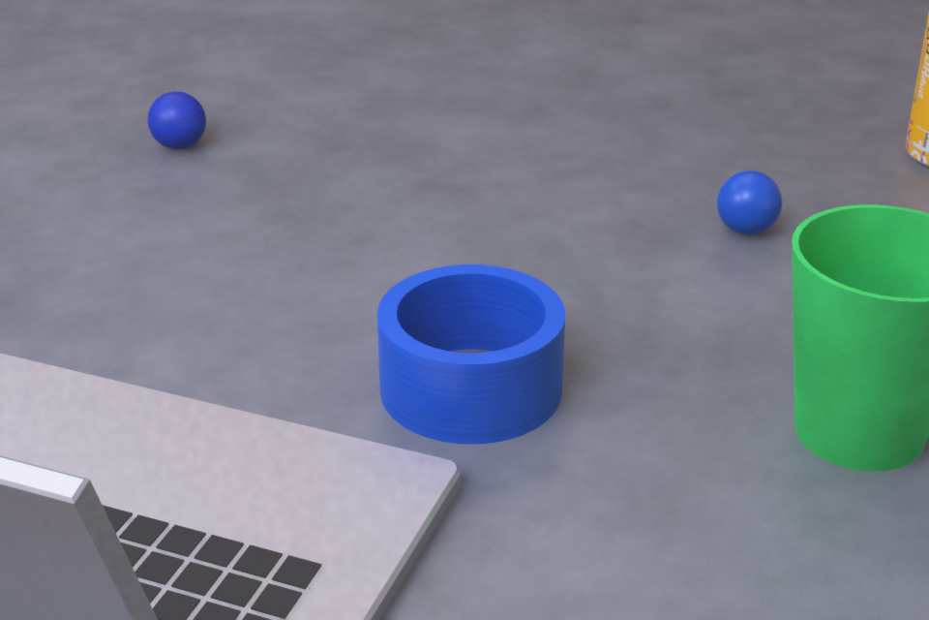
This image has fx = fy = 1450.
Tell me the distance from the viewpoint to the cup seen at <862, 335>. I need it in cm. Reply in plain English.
The camera is separated from the cup seen at <862, 335> by 65.3 cm.
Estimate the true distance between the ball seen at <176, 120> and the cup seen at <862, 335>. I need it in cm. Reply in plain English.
The vector from the ball seen at <176, 120> to the cup seen at <862, 335> has a length of 51.7 cm.
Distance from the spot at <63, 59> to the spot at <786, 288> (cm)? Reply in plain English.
Measured point to point, the spot at <786, 288> and the spot at <63, 59> are 61.6 cm apart.
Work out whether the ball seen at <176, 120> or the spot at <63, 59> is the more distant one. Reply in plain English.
Seen from the camera, of the ball seen at <176, 120> and the spot at <63, 59> the further one is the spot at <63, 59>.
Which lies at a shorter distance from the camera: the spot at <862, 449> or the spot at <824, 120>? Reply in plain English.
Depth-wise, of the spot at <862, 449> and the spot at <824, 120>, the nearer is the spot at <862, 449>.
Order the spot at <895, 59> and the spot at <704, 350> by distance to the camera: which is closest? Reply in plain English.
Looking at the spot at <895, 59> and the spot at <704, 350>, the camera sits closer to the spot at <704, 350>.
